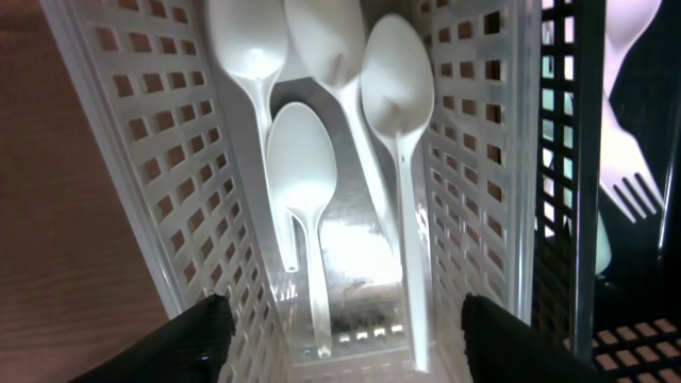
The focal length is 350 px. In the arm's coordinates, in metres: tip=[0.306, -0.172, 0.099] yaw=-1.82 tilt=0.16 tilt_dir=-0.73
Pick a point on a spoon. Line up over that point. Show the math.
Spoon: at (301, 157)
Spot straight below the gripper: (328, 196)
Offset right in the image ≈ -0.014 m
Offset up in the image ≈ 0.021 m
Image right, in the arm's axes = (cos(yaw), sin(yaw)) = (cos(-1.82), sin(-1.82)) = (-0.247, -0.969)
Image up, in the arm's axes = (-sin(yaw), cos(yaw)) = (0.969, -0.247)
Move = offset right · image right + offset up · image up = -0.014 · (-0.247, -0.969) + 0.021 · (0.969, -0.247) = (0.024, 0.008) m
New position = tip + move = (0.306, -0.172) + (0.024, 0.008) = (0.330, -0.164) m
Distance to move = √(0.024² + 0.008²) = 0.025 m
Lined up before moving (within 0.02 m)? 0.025 ≥ 0.02, so no
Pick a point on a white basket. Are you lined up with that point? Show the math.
White basket: at (138, 96)
Spot straight below the gripper: (328, 196)
Offset right in the image ≈ -0.062 m
Offset up in the image ≈ 0.056 m
Image right, in the arm's axes = (cos(yaw), sin(yaw)) = (cos(-1.82), sin(-1.82)) = (-0.247, -0.969)
Image up, in the arm's axes = (-sin(yaw), cos(yaw)) = (0.969, -0.247)
Move = offset right · image right + offset up · image up = -0.062 · (-0.247, -0.969) + 0.056 · (0.969, -0.247) = (0.070, 0.046) m
New position = tip + move = (0.306, -0.172) + (0.070, 0.046) = (0.376, -0.126) m
Distance to move = √(0.070² + 0.046²) = 0.084 m
Lined up (within 0.02 m)? 0.084 ≥ 0.02, so no
